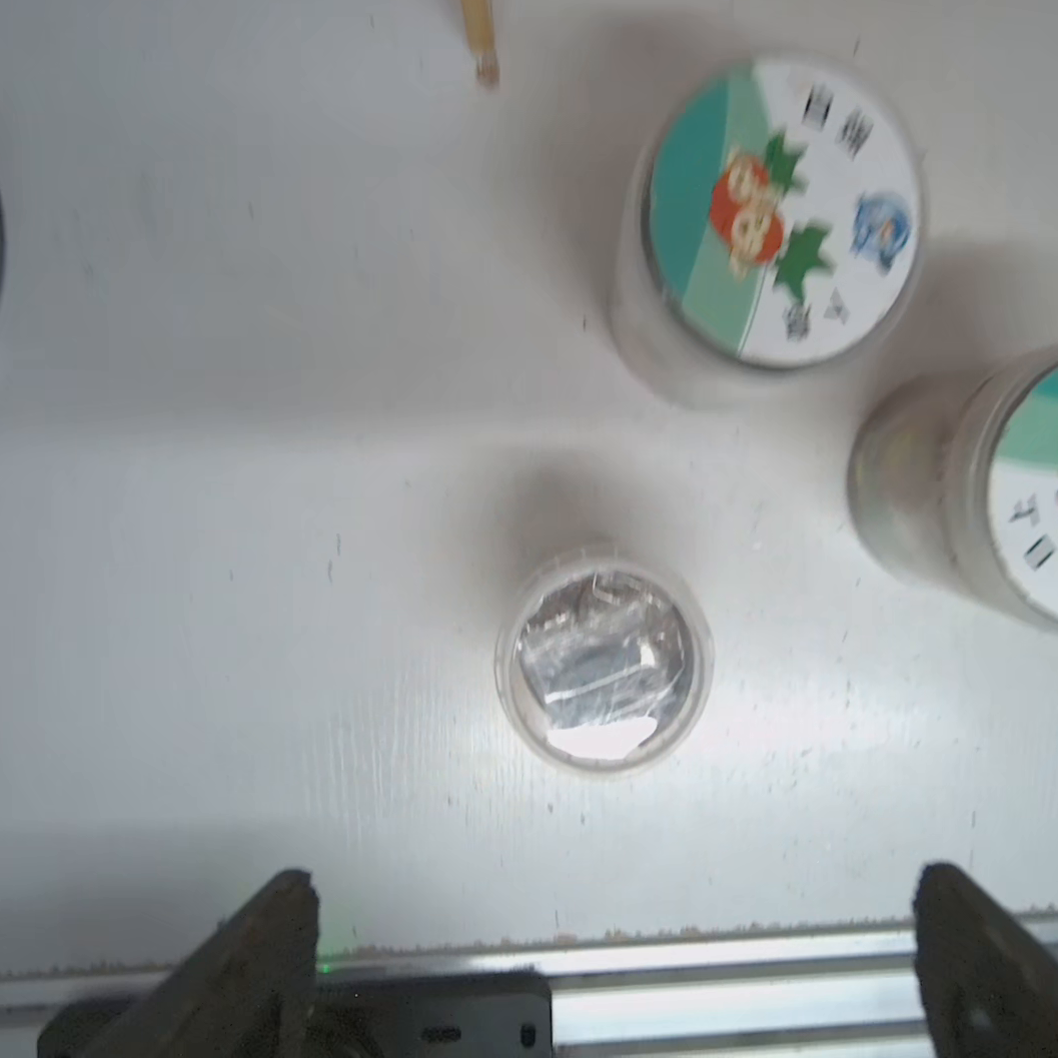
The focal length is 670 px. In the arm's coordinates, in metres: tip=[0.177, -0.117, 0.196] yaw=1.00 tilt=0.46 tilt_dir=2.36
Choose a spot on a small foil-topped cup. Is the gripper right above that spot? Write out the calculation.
Small foil-topped cup: at (603, 662)
Going straight down, the gripper lands at: (547, 663)
Gap right in the image ≈ 0.017 m
Gap up in the image ≈ 0.001 m
Image right, in the arm's axes = (cos(yaw), sin(yaw)) = (cos(1.00), sin(1.00)) = (0.540, 0.841)
Image up, in the arm's axes = (-sin(yaw), cos(yaw)) = (-0.841, 0.540)
Move = gap right × image right + gap up × image up = 0.017 × (0.540, 0.841) + 0.001 × (-0.841, 0.540) = (0.008, 0.015) m
New position = tip + move = (0.177, -0.117) + (0.008, 0.015) = (0.185, -0.102) m
Distance to move = √(0.008² + 0.015²) = 0.017 m
Lined up (within 0.02 m)? 0.017 < 0.02, so yes
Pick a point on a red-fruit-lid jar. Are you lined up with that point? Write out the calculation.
Red-fruit-lid jar: at (782, 213)
Going straight down, the gripper lands at: (547, 663)
Gap right in the image ≈ 0.063 m
Gap up in the image ≈ 0.121 m
Image right, in the arm's axes = (cos(yaw), sin(yaw)) = (cos(1.00), sin(1.00)) = (0.540, 0.841)
Image up, in the arm's axes = (-sin(yaw), cos(yaw)) = (-0.841, 0.540)
Move = gap right × image right + gap up × image up = 0.063 × (0.540, 0.841) + 0.121 × (-0.841, 0.540) = (-0.068, 0.118) m
New position = tip + move = (0.177, -0.117) + (-0.068, 0.118) = (0.109, 0.001) m
Distance to move = √((-0.068)² + 0.118²) = 0.136 m
Lined up (within 0.02 m)? 0.136 ≥ 0.02, so no
